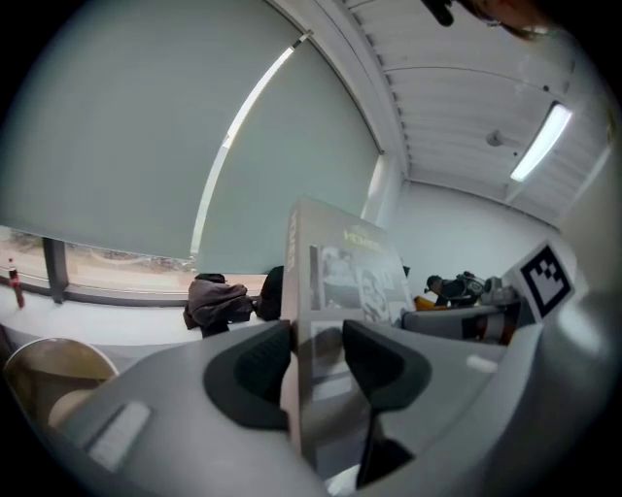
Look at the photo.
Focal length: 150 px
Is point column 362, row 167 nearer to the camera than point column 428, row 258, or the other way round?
point column 362, row 167
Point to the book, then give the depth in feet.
column 341, row 262, 0.4ft
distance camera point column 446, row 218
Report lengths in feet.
6.7ft
